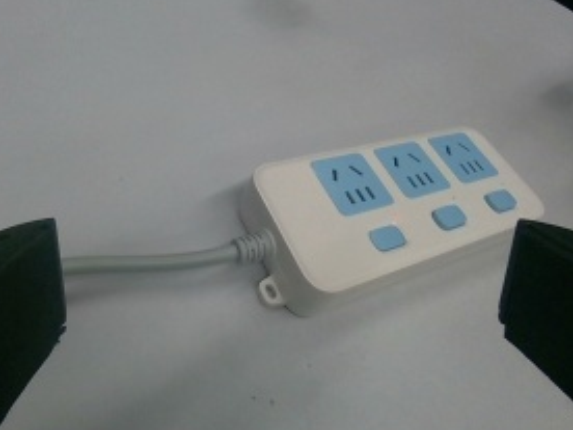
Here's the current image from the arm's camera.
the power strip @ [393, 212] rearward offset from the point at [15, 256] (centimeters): 16
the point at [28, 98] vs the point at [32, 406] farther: point at [28, 98]
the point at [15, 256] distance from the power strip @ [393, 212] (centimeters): 19
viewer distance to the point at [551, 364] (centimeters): 8
